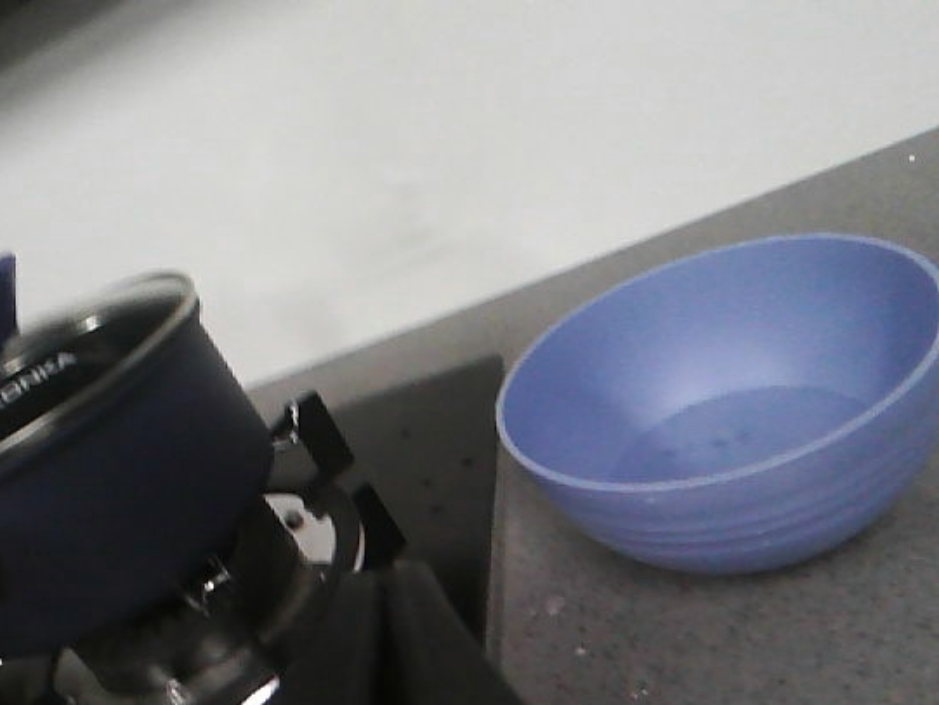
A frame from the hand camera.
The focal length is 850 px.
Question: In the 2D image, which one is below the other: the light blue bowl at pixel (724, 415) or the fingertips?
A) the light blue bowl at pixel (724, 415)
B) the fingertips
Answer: B)

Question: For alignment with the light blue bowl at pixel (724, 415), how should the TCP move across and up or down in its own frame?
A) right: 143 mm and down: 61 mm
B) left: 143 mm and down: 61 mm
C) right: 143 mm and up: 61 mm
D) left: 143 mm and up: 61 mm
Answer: A)

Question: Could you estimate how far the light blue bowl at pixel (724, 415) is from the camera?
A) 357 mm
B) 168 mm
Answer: A)

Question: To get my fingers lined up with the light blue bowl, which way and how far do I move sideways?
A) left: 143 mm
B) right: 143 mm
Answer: B)

